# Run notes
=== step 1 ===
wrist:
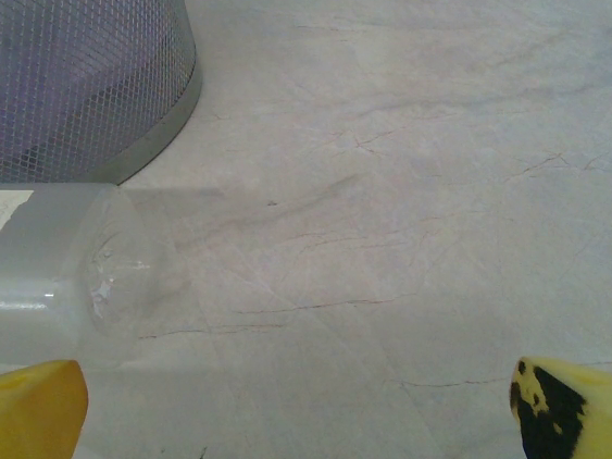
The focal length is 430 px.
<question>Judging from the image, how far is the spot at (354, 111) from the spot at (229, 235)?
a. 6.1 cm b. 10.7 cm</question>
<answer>b</answer>
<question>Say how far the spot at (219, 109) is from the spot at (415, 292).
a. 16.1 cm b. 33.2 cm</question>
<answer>a</answer>
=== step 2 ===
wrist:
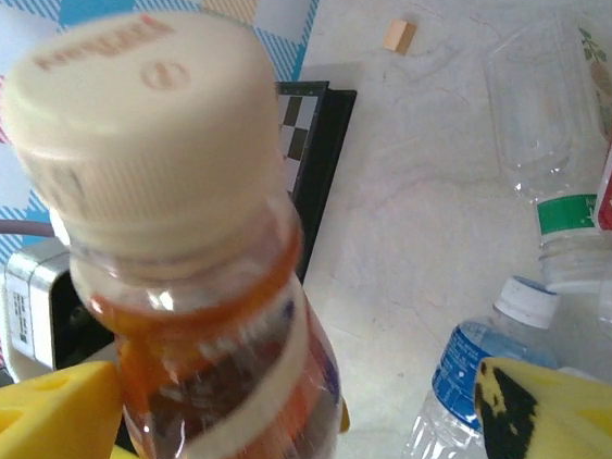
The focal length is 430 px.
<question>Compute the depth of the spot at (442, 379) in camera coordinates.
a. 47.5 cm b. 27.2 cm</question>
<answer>b</answer>
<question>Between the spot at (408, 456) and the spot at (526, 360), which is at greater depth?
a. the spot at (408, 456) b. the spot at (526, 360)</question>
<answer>a</answer>
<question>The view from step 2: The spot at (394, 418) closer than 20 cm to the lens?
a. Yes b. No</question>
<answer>b</answer>
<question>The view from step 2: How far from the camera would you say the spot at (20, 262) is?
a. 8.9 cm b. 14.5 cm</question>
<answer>b</answer>
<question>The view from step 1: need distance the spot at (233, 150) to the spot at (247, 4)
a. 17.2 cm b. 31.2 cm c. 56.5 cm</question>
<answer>a</answer>
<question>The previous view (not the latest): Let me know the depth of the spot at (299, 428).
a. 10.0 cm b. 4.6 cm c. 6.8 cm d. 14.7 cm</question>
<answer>d</answer>
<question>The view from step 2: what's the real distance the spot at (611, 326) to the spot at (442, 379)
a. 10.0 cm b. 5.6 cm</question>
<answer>a</answer>
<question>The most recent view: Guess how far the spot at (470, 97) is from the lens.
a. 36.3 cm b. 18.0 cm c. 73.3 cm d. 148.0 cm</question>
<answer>a</answer>
